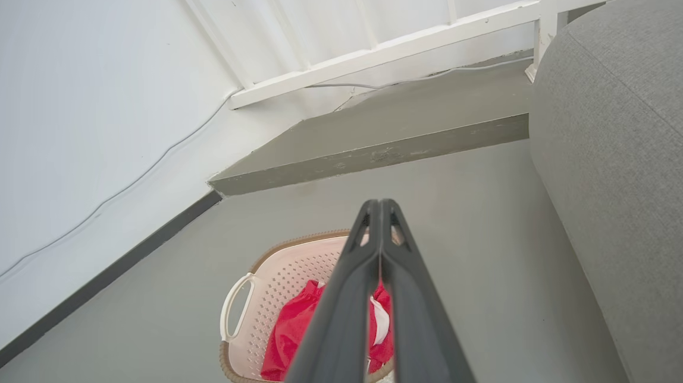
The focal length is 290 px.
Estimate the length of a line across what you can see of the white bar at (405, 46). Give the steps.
True size: about 81.5 cm
Endpoints: (230, 98), (539, 7)
Apparent size = sqrt((539 - 230)^2 + (98 - 7)^2) = 322 px
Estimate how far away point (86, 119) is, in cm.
67.1
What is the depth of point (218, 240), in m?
0.80
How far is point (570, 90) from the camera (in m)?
0.33
